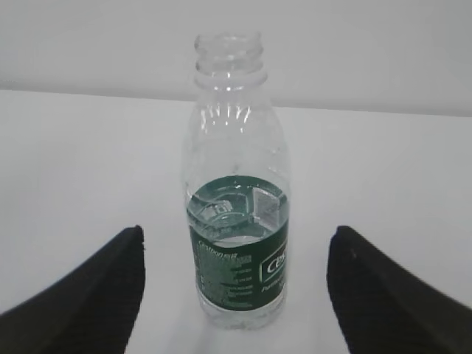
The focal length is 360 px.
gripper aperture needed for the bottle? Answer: Just about 10.4 cm.
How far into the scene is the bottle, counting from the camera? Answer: Roughly 37.4 cm.
